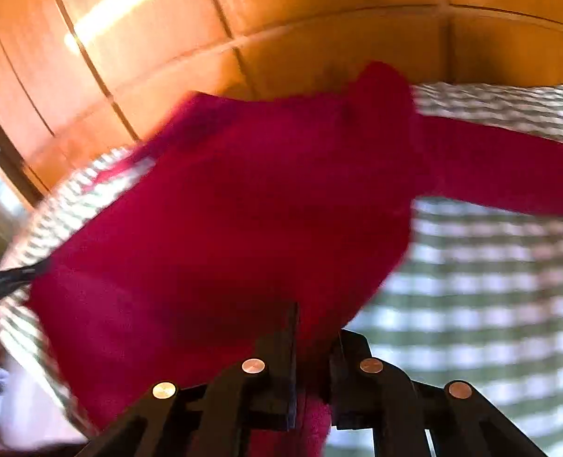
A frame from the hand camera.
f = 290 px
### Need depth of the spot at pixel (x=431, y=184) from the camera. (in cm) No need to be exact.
I'd estimate 24 cm.

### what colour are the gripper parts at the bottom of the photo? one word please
black

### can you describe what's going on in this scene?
a dark red piece of fabric, likely a garment, is spread over a green and white checked cloth, with part of it reaching off to the right. black gripper parts with round metal screws show at the bottom, and there's a brown panelled surface behind.

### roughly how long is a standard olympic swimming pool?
50 metres

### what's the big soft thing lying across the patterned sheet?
a piece of cloth, likely a garment

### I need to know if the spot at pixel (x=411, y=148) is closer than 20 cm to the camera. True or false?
False.

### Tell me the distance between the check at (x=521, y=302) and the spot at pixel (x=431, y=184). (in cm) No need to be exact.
Looks like 13 cm.

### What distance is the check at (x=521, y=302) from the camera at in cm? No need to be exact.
Approximately 15 cm.

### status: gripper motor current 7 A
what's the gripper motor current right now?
the gripper motor current is 7 A.

